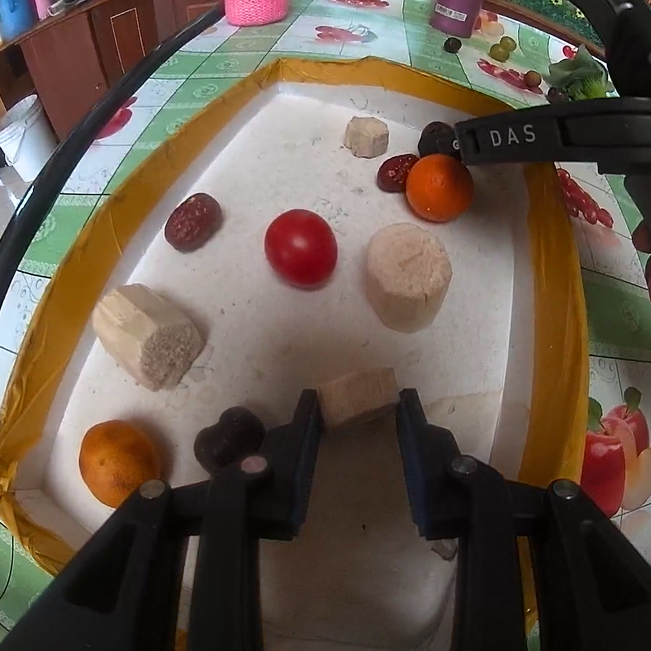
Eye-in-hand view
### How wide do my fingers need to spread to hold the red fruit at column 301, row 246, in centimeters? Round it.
3 centimeters

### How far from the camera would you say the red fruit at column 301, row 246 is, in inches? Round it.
The red fruit at column 301, row 246 sits about 5 inches away.

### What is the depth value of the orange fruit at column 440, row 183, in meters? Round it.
Around 0.15 meters.

